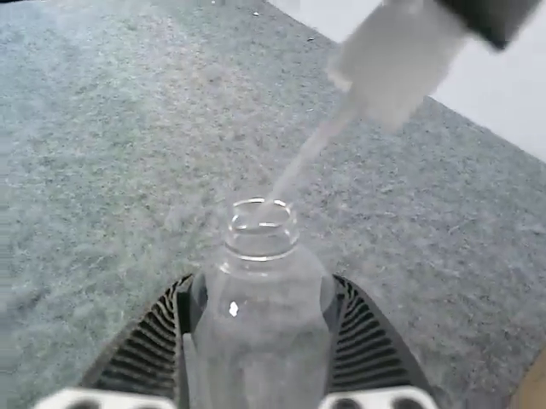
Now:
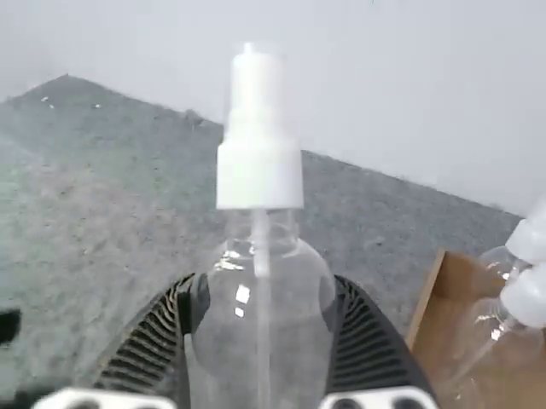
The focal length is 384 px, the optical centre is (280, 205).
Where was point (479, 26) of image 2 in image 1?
out of view
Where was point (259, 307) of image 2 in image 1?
moved
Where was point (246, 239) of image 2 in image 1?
moved
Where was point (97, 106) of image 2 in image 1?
[256, 13]
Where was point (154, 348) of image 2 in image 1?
on the gripper
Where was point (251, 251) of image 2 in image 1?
moved
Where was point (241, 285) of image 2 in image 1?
moved
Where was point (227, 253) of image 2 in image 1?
moved
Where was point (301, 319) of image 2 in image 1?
moved
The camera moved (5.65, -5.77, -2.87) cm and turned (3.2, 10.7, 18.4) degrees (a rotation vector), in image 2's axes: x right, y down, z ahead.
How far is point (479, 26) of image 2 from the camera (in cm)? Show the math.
Match in image 1: out of view, so can't triangulate
Estimated depth: about 40.0 cm
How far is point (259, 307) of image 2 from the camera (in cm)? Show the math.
Match in image 1: it moved, so can't triangulate
Estimated depth: about 10.1 cm
